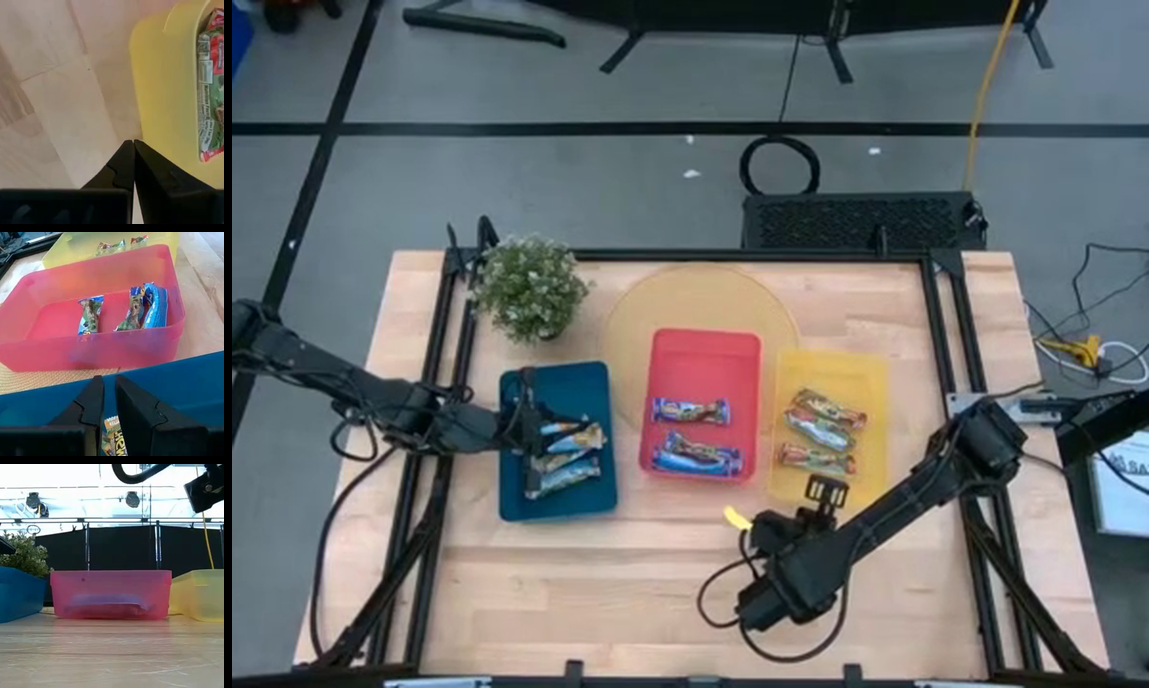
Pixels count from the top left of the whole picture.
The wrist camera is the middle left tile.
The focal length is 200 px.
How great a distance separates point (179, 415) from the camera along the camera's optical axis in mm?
66

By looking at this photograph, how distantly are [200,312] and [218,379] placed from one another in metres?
0.12

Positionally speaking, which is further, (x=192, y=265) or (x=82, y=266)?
(x=192, y=265)

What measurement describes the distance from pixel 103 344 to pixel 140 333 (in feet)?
0.14

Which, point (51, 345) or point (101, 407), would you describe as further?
point (51, 345)

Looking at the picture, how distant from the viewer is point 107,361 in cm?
23.7

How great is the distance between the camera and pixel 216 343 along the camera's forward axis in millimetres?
245

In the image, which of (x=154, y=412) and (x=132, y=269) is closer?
(x=154, y=412)

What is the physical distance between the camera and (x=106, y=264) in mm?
324

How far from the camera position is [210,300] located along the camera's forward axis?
0.30 metres

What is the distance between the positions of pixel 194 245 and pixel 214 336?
25.3cm

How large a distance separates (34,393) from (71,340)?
0.06 metres

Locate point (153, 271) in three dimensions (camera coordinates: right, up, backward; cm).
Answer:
(6.5, 11.6, -33.3)

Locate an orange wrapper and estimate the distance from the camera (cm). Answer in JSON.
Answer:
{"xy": [113, 440], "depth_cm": 16.8}

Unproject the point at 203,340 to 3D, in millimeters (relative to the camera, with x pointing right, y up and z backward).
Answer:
(107, 5, -252)

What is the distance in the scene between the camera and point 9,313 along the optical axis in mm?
299

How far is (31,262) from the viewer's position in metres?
0.59

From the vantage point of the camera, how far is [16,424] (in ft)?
0.64
